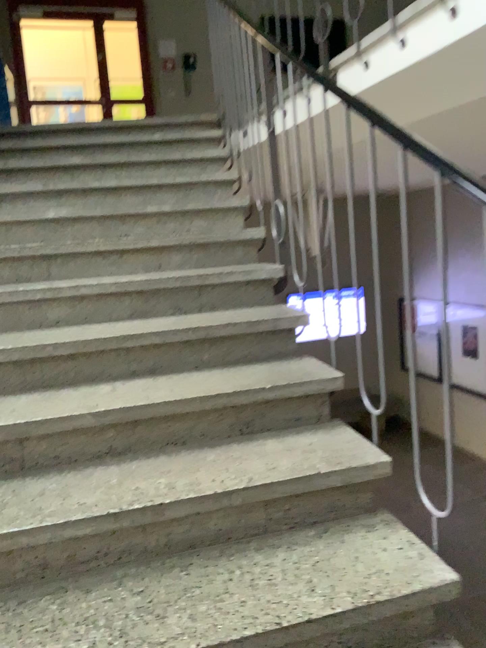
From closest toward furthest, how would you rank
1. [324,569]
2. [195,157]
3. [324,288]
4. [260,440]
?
[324,569]
[260,440]
[324,288]
[195,157]

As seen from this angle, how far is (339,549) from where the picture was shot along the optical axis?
51.4 inches

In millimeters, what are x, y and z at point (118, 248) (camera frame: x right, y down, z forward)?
(-539, -302, 2371)

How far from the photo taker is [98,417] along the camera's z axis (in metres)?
1.56

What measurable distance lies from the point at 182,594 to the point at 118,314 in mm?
1160

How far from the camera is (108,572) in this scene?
1278mm

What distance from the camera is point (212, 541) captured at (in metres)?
1.37

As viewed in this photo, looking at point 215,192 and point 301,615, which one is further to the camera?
point 215,192

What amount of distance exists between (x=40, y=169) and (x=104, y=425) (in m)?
2.06

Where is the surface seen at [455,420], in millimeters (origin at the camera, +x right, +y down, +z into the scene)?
(466, 225, 1178)

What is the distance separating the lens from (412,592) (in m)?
1.17

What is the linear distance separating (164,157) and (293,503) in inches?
96.7

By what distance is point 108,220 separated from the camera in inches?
101

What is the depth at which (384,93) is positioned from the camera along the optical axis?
2613mm

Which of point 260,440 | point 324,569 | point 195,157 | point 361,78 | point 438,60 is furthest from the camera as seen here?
point 195,157

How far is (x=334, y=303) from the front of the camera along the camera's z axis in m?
1.74

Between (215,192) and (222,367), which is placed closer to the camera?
(222,367)

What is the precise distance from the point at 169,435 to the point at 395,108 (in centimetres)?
205

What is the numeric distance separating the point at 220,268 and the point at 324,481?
106 cm

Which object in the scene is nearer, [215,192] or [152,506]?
[152,506]

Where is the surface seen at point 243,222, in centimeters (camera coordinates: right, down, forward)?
(1, -46, 264)

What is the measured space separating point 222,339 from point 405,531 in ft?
2.87

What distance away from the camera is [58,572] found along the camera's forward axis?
1.28m
